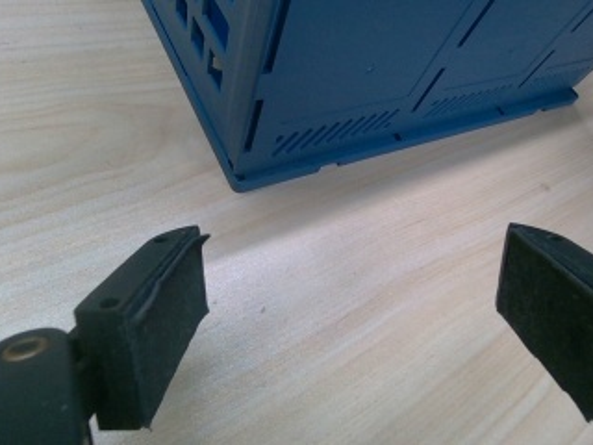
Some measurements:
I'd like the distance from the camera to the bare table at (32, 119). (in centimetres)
14.9 cm

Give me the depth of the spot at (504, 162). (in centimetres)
21.7 cm

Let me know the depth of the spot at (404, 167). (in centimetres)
19.2 cm

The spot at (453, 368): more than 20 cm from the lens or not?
no

